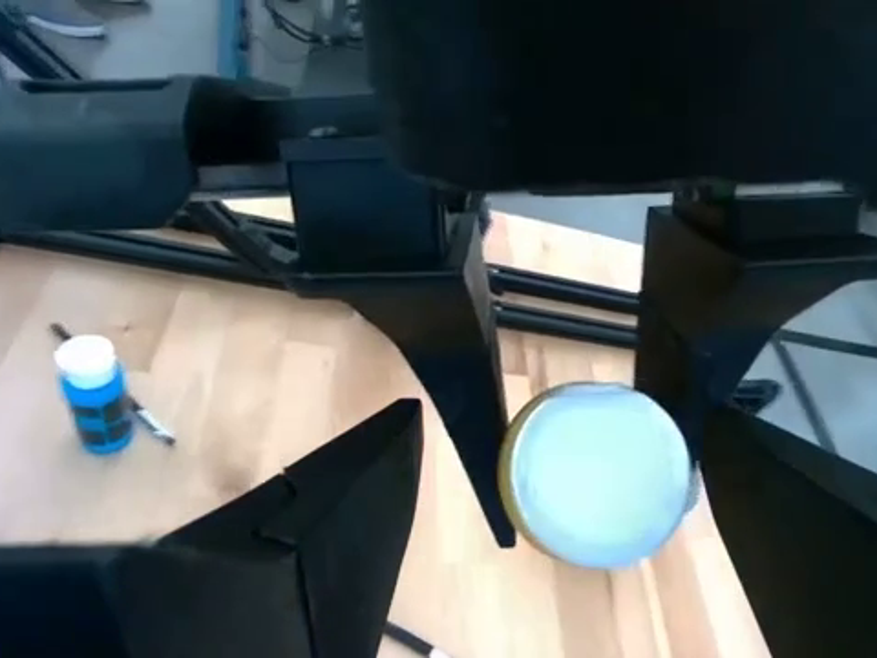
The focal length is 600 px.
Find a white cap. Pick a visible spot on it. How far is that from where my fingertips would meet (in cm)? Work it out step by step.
Where the fingertips would meet: pixel (568, 425), depth ~ 10.9 cm
White cap: pixel (84, 355), depth ~ 35.6 cm
Forward = object depth - fingertip depth = 35.6 - 10.9 = 24.7 cm
Right of the fingertips ~ -26.8 cm
Down from the fingertips ~ 0.0 cm
Total distance = sqrt(forward**2 + right**2 + down**2) = sqrt(24.7**2 + (-26.8)**2 + 0.0**2) = 36.4 cm
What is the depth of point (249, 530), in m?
0.061
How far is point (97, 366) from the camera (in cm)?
35.8
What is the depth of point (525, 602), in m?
0.458
